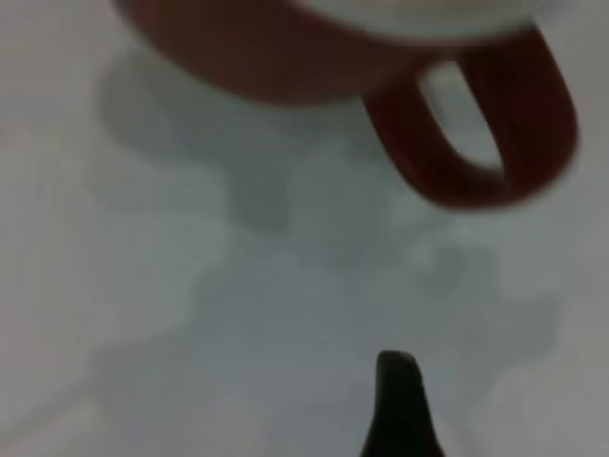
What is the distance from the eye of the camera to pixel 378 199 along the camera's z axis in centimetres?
17.6

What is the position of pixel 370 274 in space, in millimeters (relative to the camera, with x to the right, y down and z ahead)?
(22, 13, 180)

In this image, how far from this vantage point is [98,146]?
151 mm

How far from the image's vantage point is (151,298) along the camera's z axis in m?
0.162

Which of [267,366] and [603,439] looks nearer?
[267,366]

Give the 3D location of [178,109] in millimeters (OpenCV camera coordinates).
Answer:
(-32, -33, 155)

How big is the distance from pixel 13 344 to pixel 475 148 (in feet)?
0.484

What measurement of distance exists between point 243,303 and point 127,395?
41mm

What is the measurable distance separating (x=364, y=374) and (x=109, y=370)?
0.255 ft

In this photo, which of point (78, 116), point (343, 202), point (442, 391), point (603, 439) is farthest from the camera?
point (603, 439)

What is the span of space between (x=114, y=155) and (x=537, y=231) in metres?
0.135

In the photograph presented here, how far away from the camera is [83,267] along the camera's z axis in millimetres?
156

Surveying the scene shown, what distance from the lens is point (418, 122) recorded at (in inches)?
6.69

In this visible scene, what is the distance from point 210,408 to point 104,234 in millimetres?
61

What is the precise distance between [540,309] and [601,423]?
0.184 ft

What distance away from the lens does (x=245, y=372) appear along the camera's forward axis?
0.572 ft

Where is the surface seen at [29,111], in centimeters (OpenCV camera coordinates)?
(-6.7, -3.0, 14.6)

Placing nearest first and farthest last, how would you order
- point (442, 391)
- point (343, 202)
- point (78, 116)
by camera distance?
point (78, 116) → point (343, 202) → point (442, 391)

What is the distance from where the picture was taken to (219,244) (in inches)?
6.49

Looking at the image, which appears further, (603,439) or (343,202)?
(603,439)

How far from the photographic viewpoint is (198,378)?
0.560ft

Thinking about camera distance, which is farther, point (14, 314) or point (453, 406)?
point (453, 406)

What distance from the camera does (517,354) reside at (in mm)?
200
